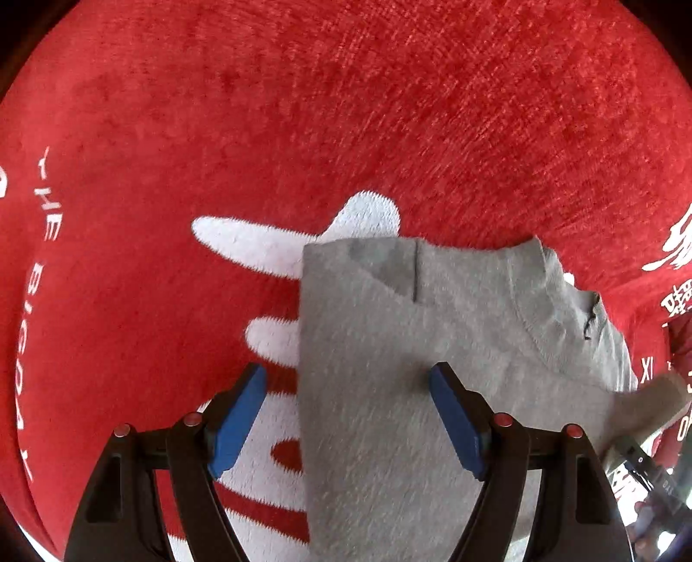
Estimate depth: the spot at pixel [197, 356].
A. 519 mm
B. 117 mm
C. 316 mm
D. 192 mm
B.
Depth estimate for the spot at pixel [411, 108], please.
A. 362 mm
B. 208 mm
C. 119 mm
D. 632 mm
C.
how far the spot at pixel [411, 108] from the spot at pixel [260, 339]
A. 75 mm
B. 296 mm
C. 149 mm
C.
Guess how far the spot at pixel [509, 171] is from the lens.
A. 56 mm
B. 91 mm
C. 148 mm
C.
